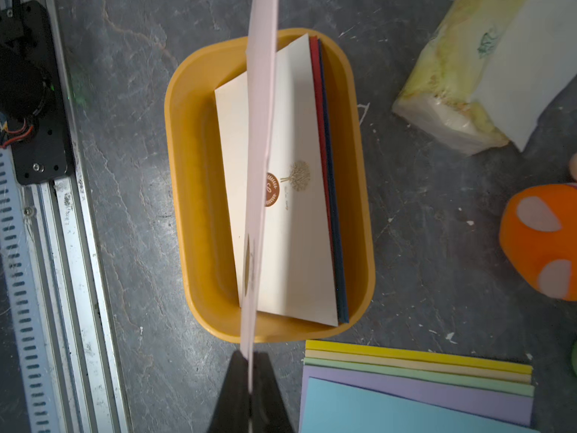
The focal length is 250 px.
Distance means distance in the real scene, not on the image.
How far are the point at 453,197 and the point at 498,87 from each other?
0.314ft

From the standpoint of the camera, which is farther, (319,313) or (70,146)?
(70,146)

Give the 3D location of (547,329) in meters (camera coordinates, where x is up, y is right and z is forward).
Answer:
(-0.106, 0.255, 0.288)

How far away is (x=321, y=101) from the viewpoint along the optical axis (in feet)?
0.68

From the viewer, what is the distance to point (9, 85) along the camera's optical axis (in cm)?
22.8

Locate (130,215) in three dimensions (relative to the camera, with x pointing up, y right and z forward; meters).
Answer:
(0.001, -0.188, 0.276)

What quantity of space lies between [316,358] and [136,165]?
290mm

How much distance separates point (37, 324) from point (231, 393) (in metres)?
0.36

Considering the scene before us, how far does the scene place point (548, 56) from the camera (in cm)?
24.4

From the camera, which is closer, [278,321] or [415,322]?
[278,321]

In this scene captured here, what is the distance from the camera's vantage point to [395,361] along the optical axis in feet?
0.93

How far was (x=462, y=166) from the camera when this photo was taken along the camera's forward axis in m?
0.28

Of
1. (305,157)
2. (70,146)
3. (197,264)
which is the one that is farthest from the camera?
(70,146)

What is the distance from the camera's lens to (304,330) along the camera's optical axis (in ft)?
0.73

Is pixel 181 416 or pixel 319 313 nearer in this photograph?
pixel 319 313

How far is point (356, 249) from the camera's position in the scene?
0.22 metres

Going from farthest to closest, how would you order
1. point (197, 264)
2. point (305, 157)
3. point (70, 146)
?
point (70, 146) → point (197, 264) → point (305, 157)

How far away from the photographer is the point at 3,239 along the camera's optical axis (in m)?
0.27

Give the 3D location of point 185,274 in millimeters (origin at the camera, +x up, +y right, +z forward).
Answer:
(-48, -92, 211)

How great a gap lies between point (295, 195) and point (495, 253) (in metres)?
0.22

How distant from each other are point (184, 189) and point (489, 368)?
350 mm

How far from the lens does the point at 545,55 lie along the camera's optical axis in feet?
0.80

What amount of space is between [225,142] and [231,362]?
215 mm
